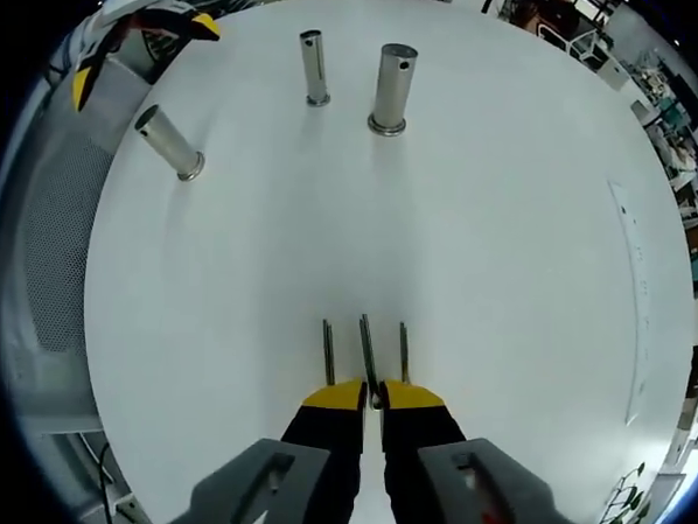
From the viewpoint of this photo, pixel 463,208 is 13.9 cm away.
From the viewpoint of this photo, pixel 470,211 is 13.8 cm away.
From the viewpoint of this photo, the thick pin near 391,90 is 11.5 cm away.
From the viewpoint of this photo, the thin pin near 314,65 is 12.3 cm away.
